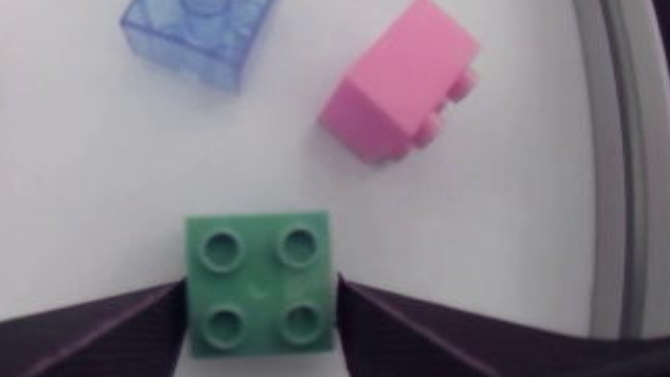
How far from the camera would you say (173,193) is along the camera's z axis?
0.376ft

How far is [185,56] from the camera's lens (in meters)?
0.103

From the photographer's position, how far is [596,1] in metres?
0.143

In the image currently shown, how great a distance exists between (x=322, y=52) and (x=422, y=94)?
4.1cm

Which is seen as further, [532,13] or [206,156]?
[532,13]

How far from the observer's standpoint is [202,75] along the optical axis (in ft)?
0.368

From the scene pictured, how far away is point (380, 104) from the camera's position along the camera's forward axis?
9.7cm

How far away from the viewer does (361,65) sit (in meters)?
0.097

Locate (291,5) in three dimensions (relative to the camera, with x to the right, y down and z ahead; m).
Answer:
(-0.012, -0.053, 0.129)

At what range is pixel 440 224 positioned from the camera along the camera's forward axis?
13.0cm

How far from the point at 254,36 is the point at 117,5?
5.0 cm

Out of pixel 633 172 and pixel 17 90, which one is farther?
pixel 633 172

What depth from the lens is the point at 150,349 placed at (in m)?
0.079

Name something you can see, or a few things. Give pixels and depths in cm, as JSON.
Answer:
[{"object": "blue brick", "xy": [204, 7], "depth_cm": 10.1}, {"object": "green brick", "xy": [262, 266], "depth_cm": 10.1}]

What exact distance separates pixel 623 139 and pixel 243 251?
12.3cm

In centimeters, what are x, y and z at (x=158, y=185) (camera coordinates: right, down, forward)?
(-4.5, -0.1, 11.4)

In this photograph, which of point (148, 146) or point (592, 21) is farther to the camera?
point (592, 21)

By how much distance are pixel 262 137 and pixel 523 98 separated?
85 mm
